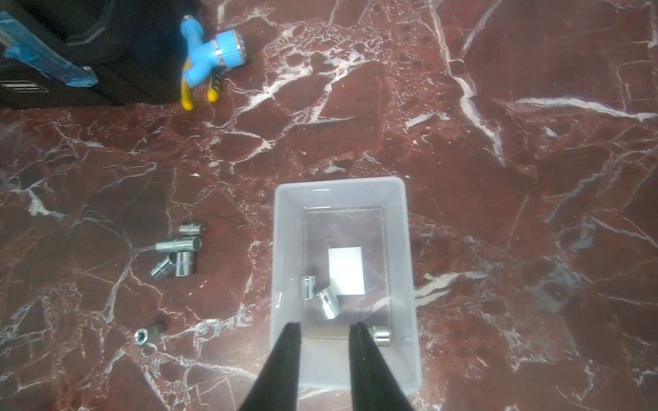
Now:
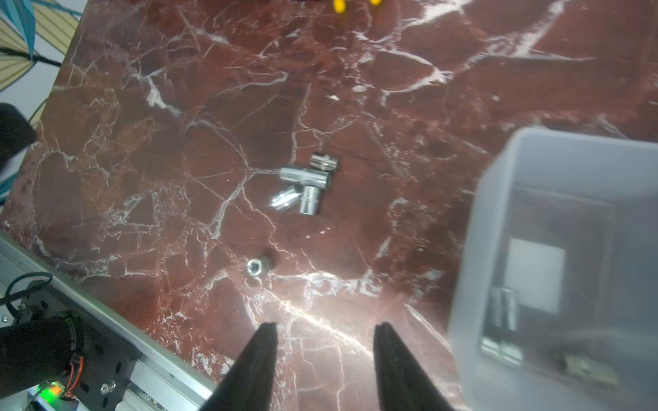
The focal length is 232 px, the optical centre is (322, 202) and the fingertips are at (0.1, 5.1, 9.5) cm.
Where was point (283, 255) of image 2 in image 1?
[172, 316]
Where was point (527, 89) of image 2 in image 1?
[321, 143]
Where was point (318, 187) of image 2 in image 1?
[189, 251]
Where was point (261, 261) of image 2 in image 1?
[148, 328]
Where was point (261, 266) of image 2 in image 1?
[147, 333]
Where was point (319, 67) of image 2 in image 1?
[181, 153]
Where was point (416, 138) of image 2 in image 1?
[258, 192]
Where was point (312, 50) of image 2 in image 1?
[173, 141]
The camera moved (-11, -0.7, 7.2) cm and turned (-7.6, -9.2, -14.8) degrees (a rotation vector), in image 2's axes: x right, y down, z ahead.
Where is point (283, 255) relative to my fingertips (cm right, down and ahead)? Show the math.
Same point in image 1: (172, 316)
Lens distortion: small
Corrected for the turn = (172, 316) rotated by (7.6, 9.2, 14.8) degrees = (208, 241)
Parallax in x = 208 - 283 = -75 px
Pixels from centre = 208 - 322 = -114 px
Depth = (focal length * move right - pixels from centre * move ahead) / parallax = (232 * (-11) - (-114) * 7.2) / (-75) = (-2552 - (-820.8)) / (-75) = -1731.2 / (-75) = 23.1 cm
Right of the camera ≈ -3.9 cm
Down from the camera ≈ 4.9 cm
Offset = (right, down, depth) - fingertips = (-3.9, 4.9, 23.1) - (0.1, 5.1, 9.5) = (-4.0, -0.2, 13.6) cm
Between the fingers? no
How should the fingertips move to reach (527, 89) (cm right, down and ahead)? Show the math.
Same point in image 1: (321, 143)
Lens distortion: small
Corrected for the turn = (321, 143) rotated by (7.6, 9.2, 14.8) degrees = (379, 115)
Parallax in x = 379 - 527 = -148 px
Pixels from centre = 379 - 322 = 57 px
Depth = (focal length * move right - pixels from centre * move ahead) / parallax = (232 * (-11) - 57 * 7.2) / (-148) = (-2552 - 410.4) / (-148) = -2962.4 / (-148) = 20.0 cm
Right of the camera ≈ 17.8 cm
Down from the camera ≈ -9.1 cm
Offset = (right, down, depth) - fingertips = (17.8, -9.1, 20.0) - (0.1, 5.1, 9.5) = (17.7, -14.2, 10.5) cm
Between the fingers? no
